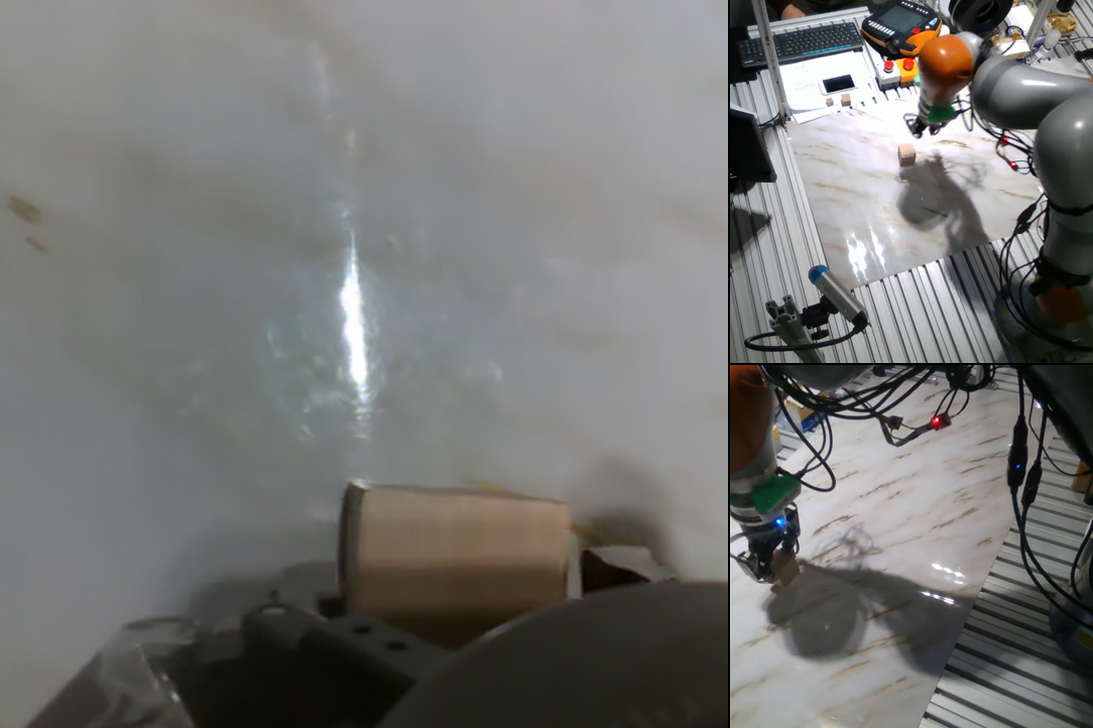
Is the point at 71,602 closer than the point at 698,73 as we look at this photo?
Yes

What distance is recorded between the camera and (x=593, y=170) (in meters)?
0.272

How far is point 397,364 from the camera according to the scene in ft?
0.862

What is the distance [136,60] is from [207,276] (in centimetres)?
6.7

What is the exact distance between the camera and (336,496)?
0.847 ft

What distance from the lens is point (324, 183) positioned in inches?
10.46

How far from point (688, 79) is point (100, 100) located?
0.563 ft

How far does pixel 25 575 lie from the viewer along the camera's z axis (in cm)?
24.9

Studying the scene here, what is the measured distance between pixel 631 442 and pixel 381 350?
7.6cm

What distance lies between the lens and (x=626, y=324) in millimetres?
269

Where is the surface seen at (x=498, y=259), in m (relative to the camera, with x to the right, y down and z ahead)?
(0.039, -0.030, 0.268)

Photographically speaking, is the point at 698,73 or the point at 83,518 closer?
the point at 83,518

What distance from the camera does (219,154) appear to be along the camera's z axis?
26.4cm

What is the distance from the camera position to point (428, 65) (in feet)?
0.889

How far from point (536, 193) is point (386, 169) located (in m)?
0.044

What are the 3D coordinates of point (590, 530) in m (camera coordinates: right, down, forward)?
(0.063, 0.047, 0.263)

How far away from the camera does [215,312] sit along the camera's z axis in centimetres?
26.0

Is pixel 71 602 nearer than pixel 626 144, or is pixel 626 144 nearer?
pixel 71 602

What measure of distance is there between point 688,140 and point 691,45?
0.028 meters

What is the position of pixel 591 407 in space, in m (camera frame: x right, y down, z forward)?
(0.065, 0.012, 0.266)

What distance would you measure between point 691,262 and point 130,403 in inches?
6.53
